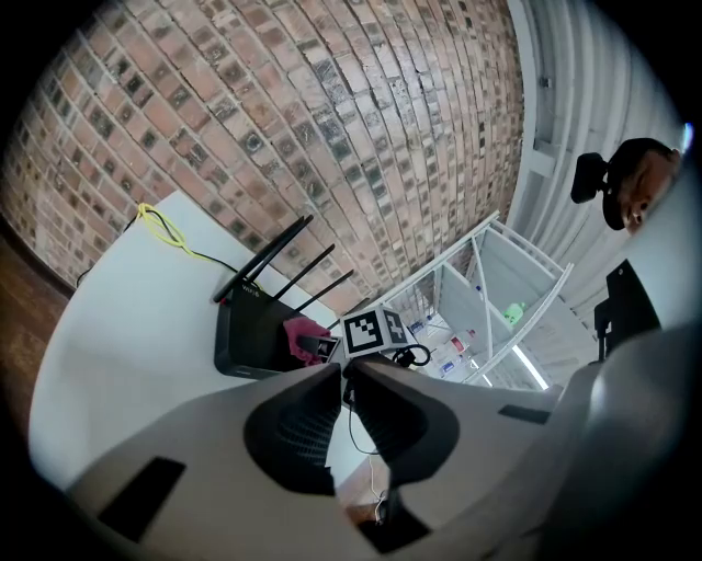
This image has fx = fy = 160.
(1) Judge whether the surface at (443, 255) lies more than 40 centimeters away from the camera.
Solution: yep
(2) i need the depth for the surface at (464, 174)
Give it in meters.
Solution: 0.630
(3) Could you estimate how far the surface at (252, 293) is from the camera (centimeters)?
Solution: 30.4
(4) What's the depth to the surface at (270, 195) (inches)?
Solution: 16.0
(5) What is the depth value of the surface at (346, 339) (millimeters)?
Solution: 234
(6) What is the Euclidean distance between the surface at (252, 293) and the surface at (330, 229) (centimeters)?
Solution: 35.0
